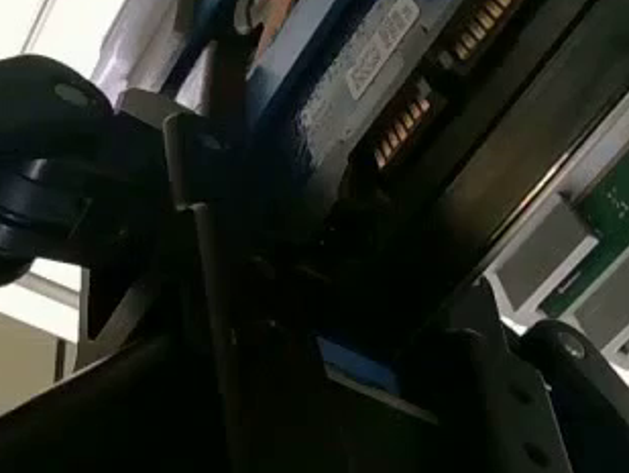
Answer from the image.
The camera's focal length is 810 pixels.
1. In this picture, how far from the camera is point (19,459)?
A) 38 mm
B) 69 mm
B
2. Can you see whether point (261,62) or point (615,98) is farther from the camera?
A) point (261,62)
B) point (615,98)
A
3. Point (589,64) is less than 40 mm from camera, true?
A) No
B) Yes
A
